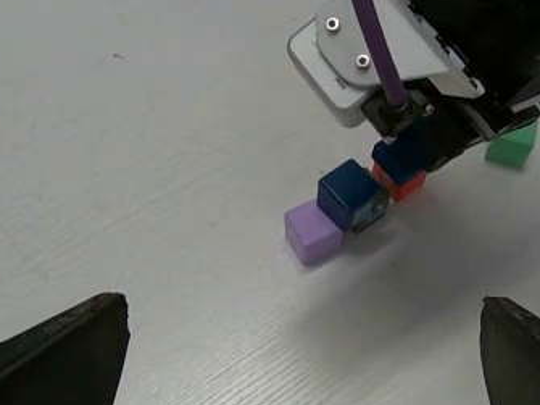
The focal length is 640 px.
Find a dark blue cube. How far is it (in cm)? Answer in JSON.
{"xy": [352, 199], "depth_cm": 39.9}
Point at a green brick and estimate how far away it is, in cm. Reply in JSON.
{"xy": [508, 150], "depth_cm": 47.5}
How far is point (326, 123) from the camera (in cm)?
49.8
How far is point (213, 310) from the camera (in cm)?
42.3
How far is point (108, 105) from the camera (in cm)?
49.4
